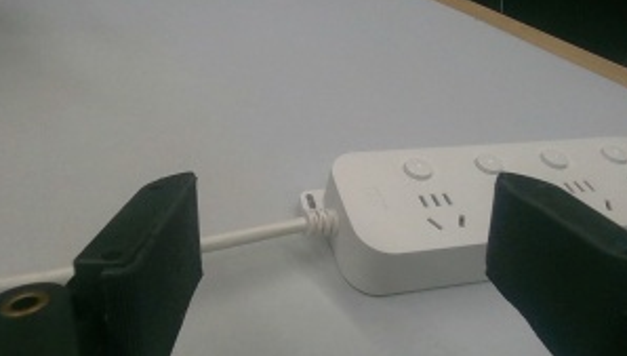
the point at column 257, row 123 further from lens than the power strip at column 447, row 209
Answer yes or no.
yes
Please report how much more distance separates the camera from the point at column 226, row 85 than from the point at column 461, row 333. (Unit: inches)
5 inches farther.
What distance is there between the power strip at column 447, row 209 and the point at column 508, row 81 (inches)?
About 9 inches apart.
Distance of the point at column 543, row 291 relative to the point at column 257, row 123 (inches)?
I get 9 inches.
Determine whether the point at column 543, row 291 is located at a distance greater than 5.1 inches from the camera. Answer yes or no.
no
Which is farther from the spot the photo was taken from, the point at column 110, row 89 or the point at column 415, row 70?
The point at column 415, row 70 is farther.
